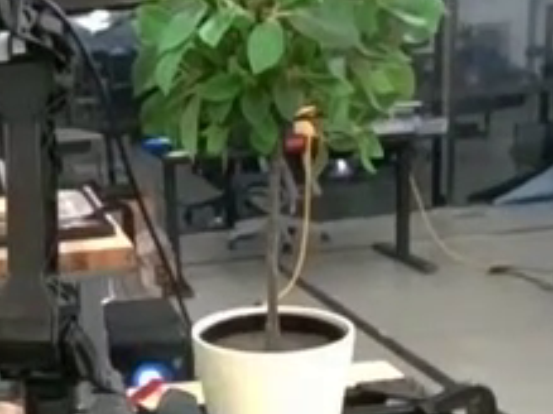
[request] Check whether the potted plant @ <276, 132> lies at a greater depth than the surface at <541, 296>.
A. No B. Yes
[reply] A.
